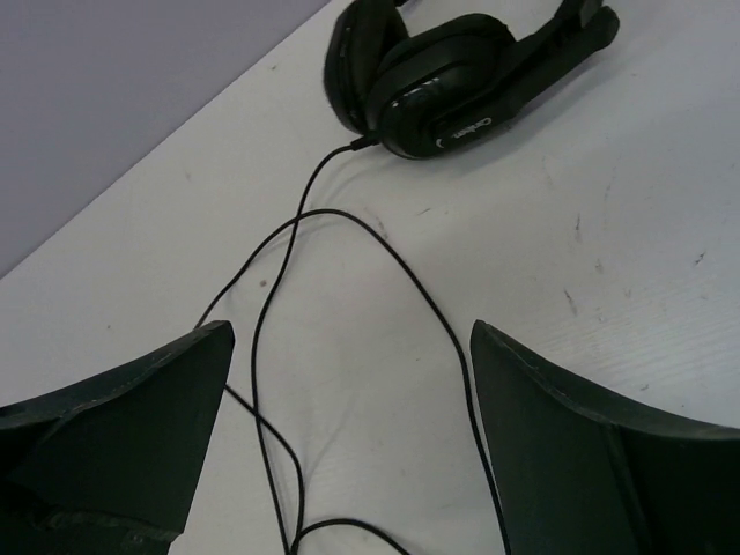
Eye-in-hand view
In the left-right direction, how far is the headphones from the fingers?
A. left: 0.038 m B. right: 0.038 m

B

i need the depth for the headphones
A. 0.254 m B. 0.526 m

A

